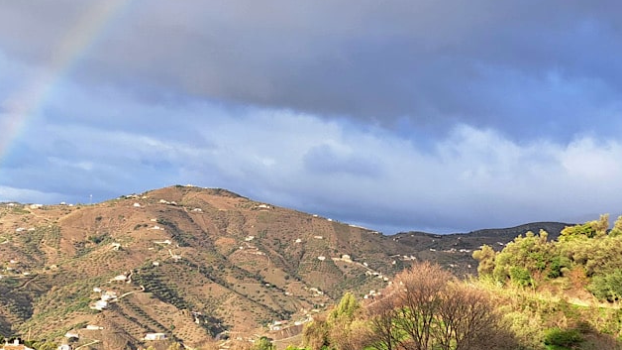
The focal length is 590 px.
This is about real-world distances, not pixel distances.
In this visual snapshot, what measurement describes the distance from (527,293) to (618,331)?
821cm

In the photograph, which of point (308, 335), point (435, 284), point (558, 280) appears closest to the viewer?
point (435, 284)

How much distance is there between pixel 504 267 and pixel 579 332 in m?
14.4

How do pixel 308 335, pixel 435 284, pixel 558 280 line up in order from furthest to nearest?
pixel 308 335
pixel 558 280
pixel 435 284

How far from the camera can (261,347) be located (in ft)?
207

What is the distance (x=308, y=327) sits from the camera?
187 ft

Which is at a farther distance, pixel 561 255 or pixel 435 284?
pixel 561 255

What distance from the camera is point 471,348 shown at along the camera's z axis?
29486 mm

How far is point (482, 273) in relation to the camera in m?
56.5

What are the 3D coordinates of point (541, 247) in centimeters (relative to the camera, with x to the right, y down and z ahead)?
(2029, 638, 5023)

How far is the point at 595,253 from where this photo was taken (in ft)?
144

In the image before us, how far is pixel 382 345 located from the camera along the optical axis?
33.1 meters

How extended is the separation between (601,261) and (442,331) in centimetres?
1933

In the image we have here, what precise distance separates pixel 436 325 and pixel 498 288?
15805mm

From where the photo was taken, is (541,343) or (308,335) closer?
(541,343)

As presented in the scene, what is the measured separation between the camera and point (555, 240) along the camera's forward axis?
2339 inches

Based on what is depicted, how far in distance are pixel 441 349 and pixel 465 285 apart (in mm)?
3924

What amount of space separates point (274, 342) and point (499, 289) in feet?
116

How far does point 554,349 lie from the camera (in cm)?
3613

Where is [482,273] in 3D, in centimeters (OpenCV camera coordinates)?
(1693, 963, 5648)

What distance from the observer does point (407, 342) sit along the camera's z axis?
33.3 m

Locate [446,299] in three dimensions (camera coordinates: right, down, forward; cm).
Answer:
(716, 656, 3041)
